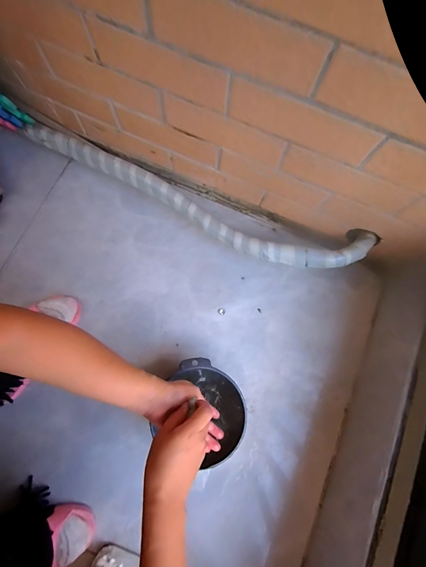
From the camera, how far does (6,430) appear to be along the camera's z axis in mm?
496

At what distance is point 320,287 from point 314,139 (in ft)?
1.02

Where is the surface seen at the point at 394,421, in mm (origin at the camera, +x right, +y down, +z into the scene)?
(289, 220, 417)

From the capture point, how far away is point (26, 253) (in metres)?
0.58

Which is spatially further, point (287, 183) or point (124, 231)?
point (124, 231)

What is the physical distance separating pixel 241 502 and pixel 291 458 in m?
0.12

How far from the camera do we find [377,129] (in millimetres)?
316

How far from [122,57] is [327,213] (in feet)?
1.45

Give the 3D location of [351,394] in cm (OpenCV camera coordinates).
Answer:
(27.5, 21.9, 51.8)

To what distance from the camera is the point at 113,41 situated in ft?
1.30

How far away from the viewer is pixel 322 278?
1.892ft

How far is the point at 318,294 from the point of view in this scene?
0.57 meters

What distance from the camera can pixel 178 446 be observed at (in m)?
0.31

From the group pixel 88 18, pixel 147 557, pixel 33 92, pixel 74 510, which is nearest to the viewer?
pixel 147 557

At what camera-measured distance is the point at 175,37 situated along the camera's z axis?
0.31 m

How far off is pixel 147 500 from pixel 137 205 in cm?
51.0

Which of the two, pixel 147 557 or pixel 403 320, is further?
pixel 403 320

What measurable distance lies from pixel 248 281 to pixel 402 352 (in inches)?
11.98

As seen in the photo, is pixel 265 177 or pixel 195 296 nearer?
pixel 265 177

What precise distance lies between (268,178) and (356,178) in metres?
0.15

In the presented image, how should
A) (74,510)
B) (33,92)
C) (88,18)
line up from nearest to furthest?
(88,18) < (74,510) < (33,92)

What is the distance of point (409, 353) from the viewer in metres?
0.44

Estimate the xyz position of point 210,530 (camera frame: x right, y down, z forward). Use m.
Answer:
(-0.005, 0.453, 0.478)
